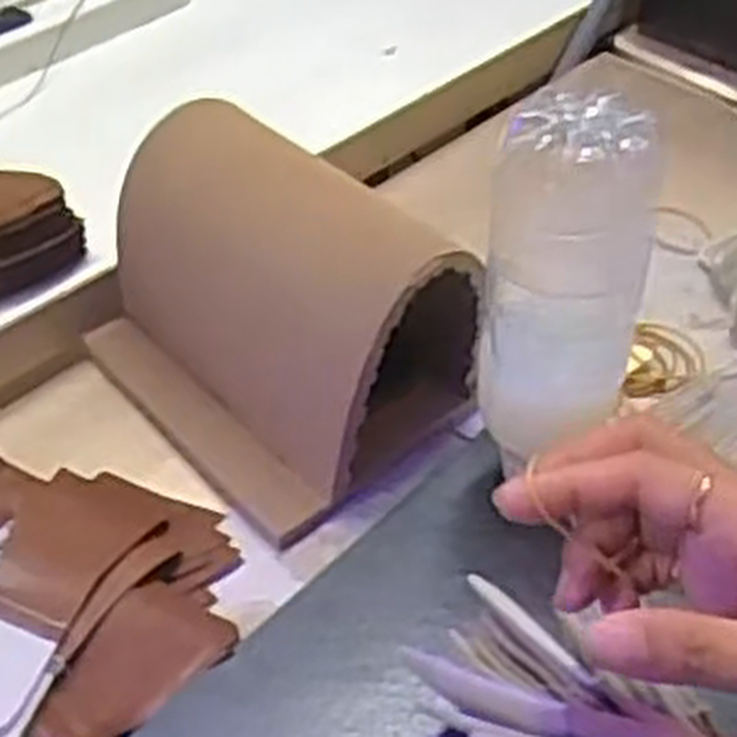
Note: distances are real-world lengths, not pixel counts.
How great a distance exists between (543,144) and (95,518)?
27.6 centimetres

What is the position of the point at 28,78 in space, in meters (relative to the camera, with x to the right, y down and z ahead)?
(-0.238, -0.203, 0.833)

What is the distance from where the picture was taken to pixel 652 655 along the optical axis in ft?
1.16

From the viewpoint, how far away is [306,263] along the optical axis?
0.60 m

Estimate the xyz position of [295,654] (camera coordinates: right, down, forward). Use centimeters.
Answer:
(-3.2, 12.1, 52.6)

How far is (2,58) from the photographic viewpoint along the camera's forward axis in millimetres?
817

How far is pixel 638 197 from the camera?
0.46 m

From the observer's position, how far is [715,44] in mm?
870

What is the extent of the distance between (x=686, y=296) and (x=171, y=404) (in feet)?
1.00

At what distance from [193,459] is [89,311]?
11.8 centimetres

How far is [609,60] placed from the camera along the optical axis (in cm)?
90.2

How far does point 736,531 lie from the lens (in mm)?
361

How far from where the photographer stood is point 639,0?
36.04 inches

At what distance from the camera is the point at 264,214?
607mm

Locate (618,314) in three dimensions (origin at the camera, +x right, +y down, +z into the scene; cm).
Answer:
(9.8, -2.2, 49.0)

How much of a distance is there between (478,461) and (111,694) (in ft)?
0.69

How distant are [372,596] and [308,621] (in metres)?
0.03
